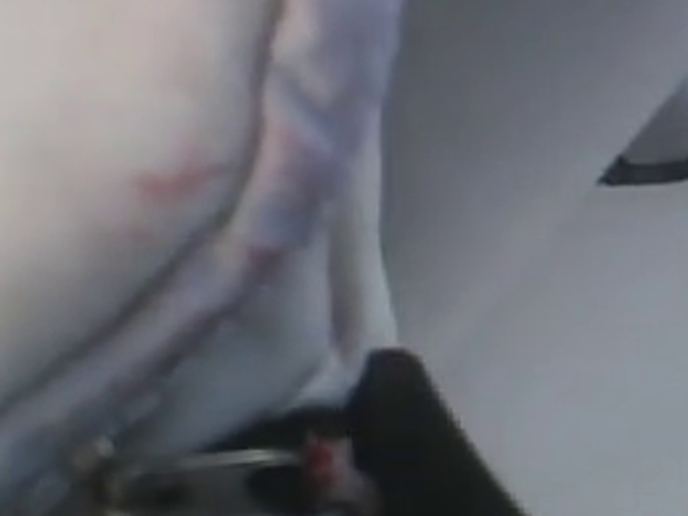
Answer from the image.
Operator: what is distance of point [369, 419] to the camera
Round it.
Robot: approx. 0.10 m
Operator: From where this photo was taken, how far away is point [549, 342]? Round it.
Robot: approx. 0.22 m
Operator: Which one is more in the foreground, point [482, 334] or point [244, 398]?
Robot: point [244, 398]
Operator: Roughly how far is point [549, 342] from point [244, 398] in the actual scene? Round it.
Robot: approx. 0.12 m
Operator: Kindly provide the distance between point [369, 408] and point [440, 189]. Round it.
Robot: approx. 0.10 m
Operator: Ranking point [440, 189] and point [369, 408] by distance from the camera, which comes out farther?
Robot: point [440, 189]
